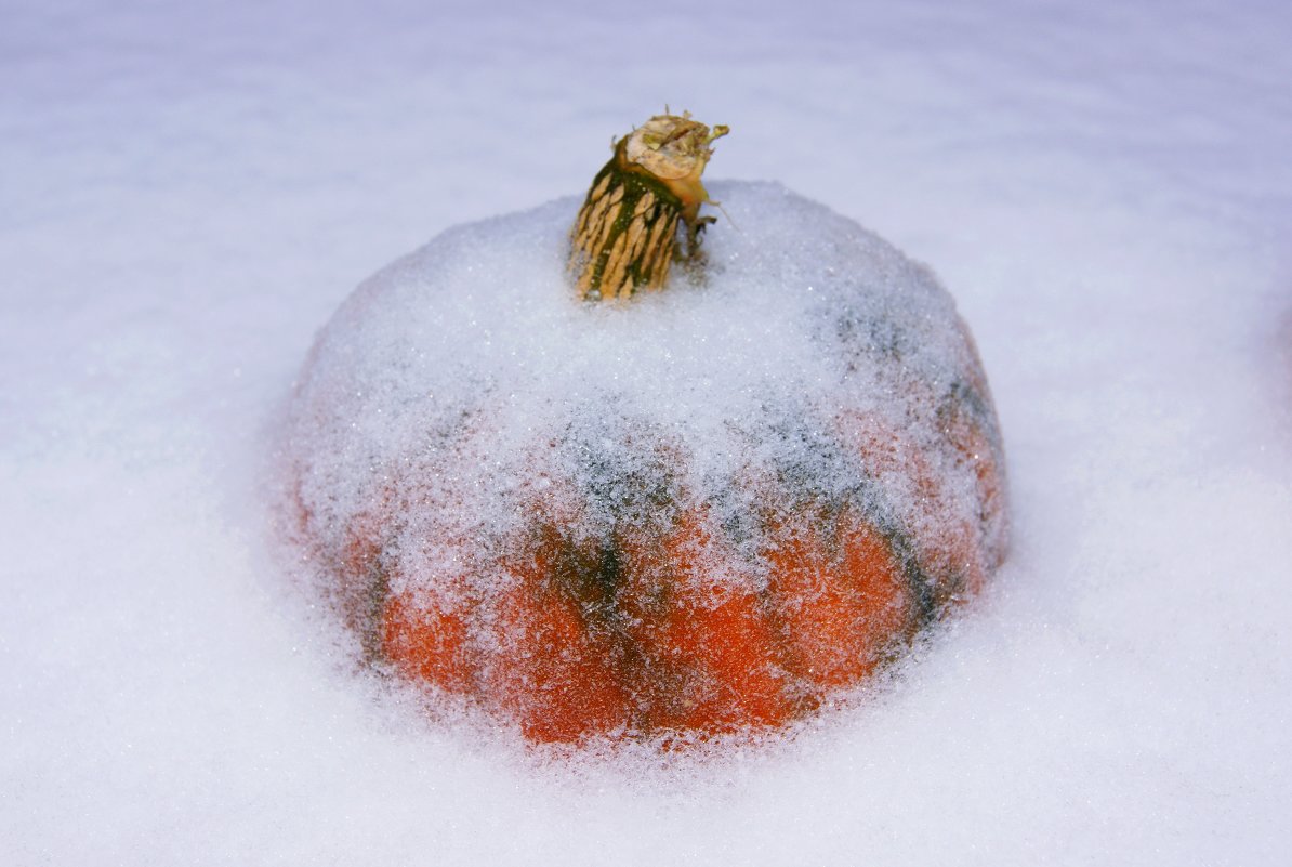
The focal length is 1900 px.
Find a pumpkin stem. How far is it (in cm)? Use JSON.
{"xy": [643, 208], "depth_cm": 55.3}
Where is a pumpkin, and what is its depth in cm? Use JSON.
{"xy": [646, 456], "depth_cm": 55.0}
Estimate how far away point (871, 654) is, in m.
0.58
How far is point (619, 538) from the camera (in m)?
0.55
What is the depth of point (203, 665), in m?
0.63
